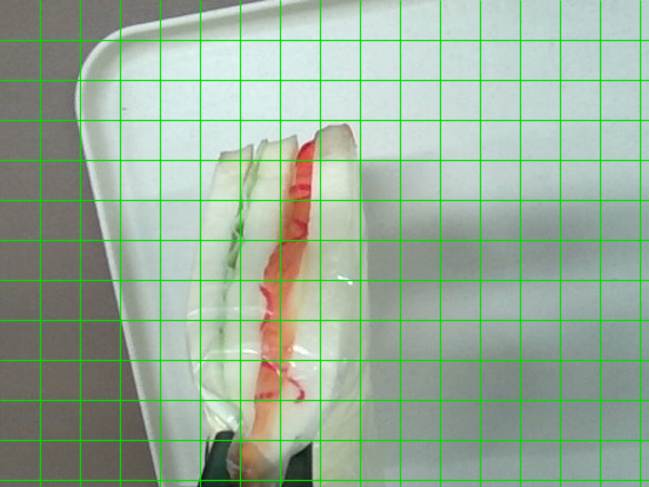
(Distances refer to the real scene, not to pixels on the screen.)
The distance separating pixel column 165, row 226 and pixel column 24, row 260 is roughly 3.1 in.
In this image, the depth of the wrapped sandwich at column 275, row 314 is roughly 6.0 in.
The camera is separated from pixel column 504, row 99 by 9.9 in.
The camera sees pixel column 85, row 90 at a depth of 10.2 in.
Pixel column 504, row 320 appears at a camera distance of 10.5 in.
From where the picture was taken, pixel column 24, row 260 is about 11.3 in away.
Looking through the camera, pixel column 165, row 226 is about 10.9 in away.
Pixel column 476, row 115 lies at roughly 10.0 in from the camera.
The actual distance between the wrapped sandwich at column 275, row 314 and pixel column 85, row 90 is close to 6.6 in.
